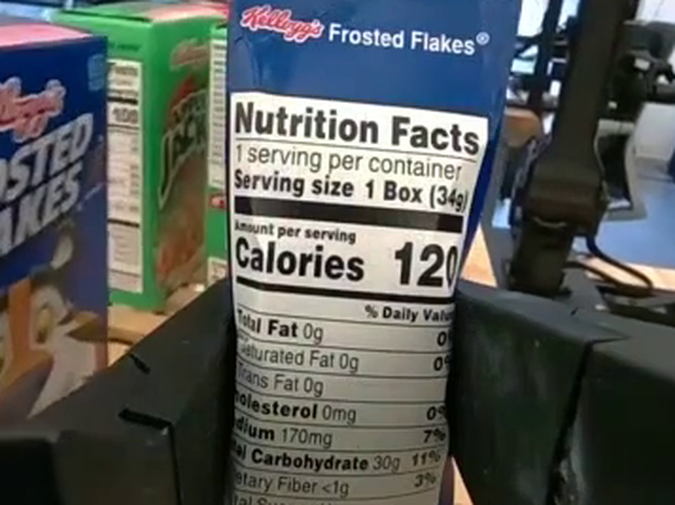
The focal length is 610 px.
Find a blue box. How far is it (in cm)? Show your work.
Pixel: (371, 34)
Edge pixels: (226, 230), (470, 236)
Size in the image = √((470 - 226)² + (236 - 230)²) = 244 px
Physical size ≈ 3.2 cm
Depth = focal length × physical size / size in the image = 610 × 3.2 / 244 = 8.0 cm
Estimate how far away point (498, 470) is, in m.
0.072
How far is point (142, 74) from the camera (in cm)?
22.4
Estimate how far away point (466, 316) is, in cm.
8.3
